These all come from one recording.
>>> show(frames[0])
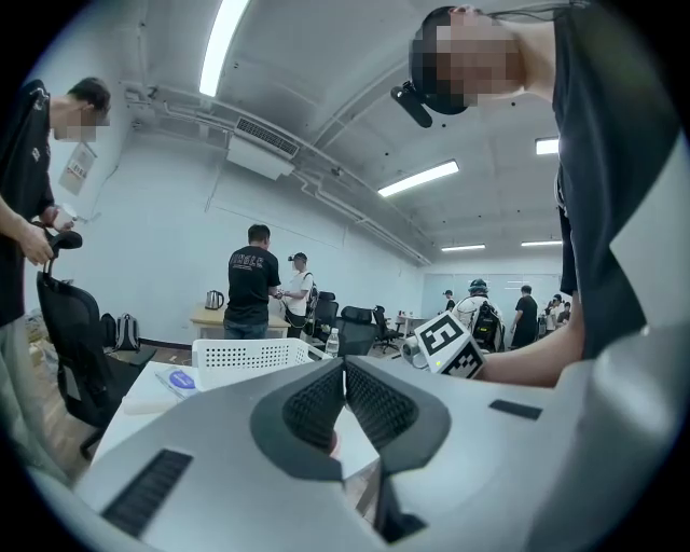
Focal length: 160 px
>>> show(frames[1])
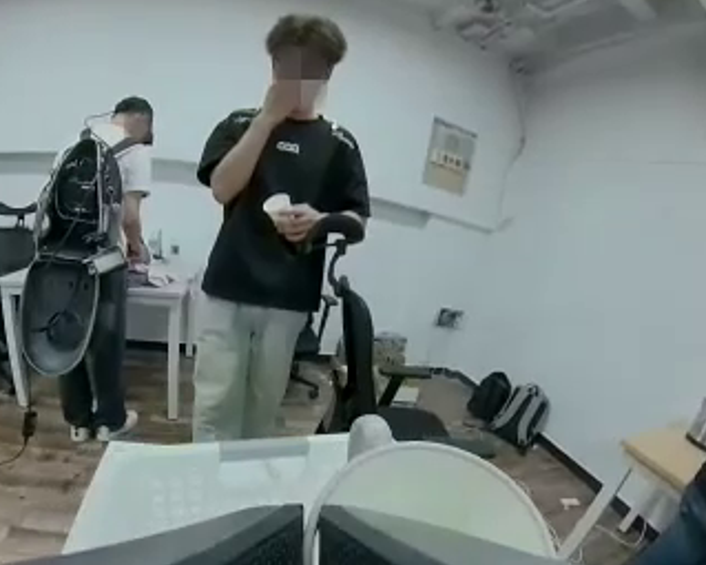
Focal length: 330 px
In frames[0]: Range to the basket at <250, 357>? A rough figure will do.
Roughly 46 cm from the viewpoint.

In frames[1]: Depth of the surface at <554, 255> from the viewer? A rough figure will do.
Approximately 254 cm.

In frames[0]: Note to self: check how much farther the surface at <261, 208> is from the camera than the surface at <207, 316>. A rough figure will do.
115 cm, approximately.

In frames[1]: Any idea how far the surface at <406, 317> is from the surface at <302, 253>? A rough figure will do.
The distance is about 214 cm.

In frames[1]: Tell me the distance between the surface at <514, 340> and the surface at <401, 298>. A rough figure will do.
Around 105 cm, point to point.

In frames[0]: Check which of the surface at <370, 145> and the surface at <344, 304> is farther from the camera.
The farther one is the surface at <344, 304>.

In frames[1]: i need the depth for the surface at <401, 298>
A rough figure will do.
It's roughly 299 cm from the lens.

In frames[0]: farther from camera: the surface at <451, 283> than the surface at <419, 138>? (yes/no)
Yes

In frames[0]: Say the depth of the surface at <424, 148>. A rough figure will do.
Roughly 216 cm.

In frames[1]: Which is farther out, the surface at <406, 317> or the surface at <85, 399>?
Probably the surface at <406, 317>.

